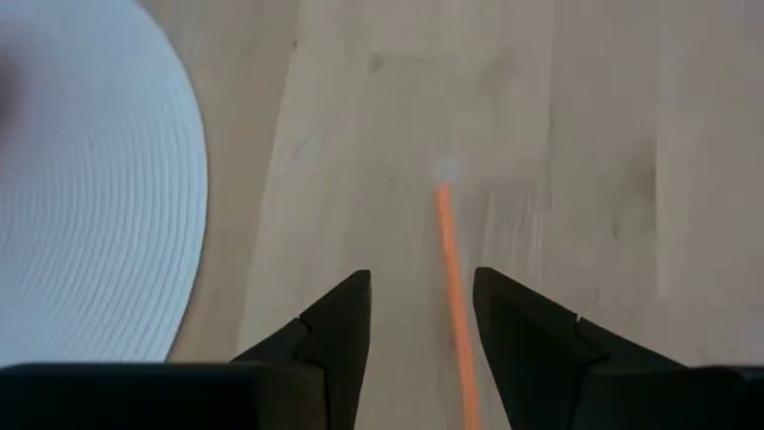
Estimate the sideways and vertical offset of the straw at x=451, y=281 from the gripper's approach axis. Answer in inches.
It's 0.8 inches to the right and 1.3 inches down.
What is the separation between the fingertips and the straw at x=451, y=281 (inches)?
That's about 2.8 inches.
